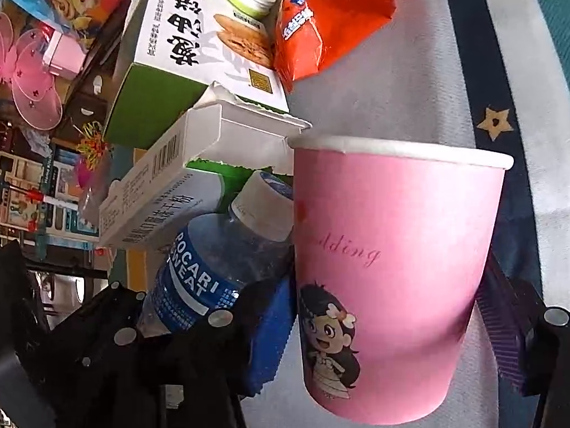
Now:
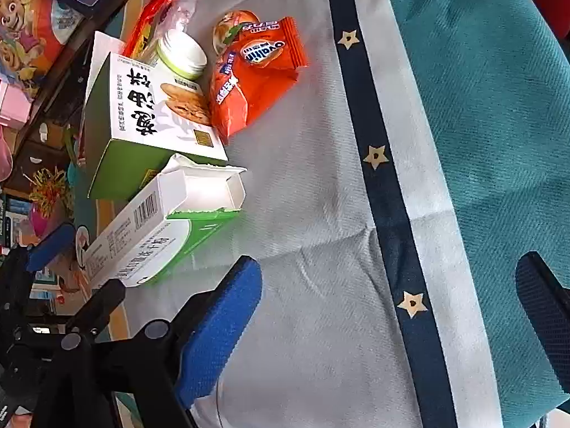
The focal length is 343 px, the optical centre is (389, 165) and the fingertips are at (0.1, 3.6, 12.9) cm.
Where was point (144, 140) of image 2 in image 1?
[178, 70]
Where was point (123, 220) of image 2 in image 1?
[141, 167]
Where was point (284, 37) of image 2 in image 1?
out of view
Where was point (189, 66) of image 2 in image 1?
[253, 0]
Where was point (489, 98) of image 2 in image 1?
out of view
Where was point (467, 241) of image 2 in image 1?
out of view
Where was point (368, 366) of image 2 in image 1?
[444, 404]
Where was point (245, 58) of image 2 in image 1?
out of view
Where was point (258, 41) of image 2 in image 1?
out of view
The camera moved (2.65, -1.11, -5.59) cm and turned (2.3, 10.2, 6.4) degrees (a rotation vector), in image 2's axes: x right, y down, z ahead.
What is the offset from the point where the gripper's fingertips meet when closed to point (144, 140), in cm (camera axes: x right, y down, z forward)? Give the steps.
Same point in image 1: (178, 70)
Lens distortion: too large to triangulate
Estimated depth: about 17.0 cm
Right of the camera: about -14.9 cm
Down from the camera: about -1.5 cm
From the fingertips = (right, down, depth) - fingertips = (-14.9, -1.5, 17.0) - (0.1, 3.6, 12.9) = (-15.0, -5.1, 4.1) cm
If I closed now, would that point be between the fingertips? no
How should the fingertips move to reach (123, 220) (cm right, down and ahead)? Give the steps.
Same point in image 1: (141, 167)
Lens distortion: too large to triangulate
Estimated depth: about 17.8 cm
Right of the camera: about -18.0 cm
Down from the camera: about 3.7 cm
From the fingertips = (right, down, depth) - fingertips = (-18.0, 3.7, 17.8) - (0.1, 3.6, 12.9) = (-18.1, 0.1, 4.9) cm
If I closed now, would that point be between the fingertips? no
